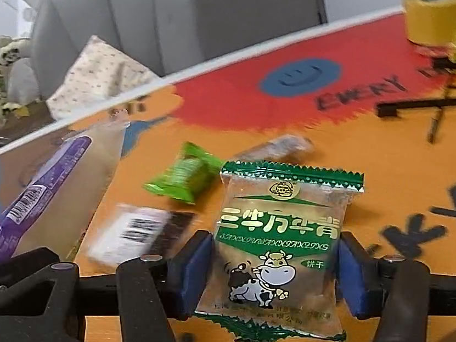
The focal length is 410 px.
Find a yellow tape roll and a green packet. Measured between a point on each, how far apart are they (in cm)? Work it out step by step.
Yellow tape roll: pixel (433, 16), depth ≈ 44.0 cm
Green packet: pixel (185, 173), depth ≈ 31.2 cm
Offset in the image plane ≈ 30.5 cm
Depth offset = 44.0 − 31.2 = 12.8 cm
Straight-line distance = √(offset in the image plane² + depth offset²) = √(30.5² + 12.8²) = 33.1 cm
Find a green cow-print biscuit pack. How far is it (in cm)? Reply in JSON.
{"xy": [281, 247], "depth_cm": 13.1}
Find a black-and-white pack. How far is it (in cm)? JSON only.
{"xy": [144, 233], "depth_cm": 25.8}
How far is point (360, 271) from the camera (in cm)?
10.3
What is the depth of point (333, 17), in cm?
198.1
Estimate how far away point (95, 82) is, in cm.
95.4
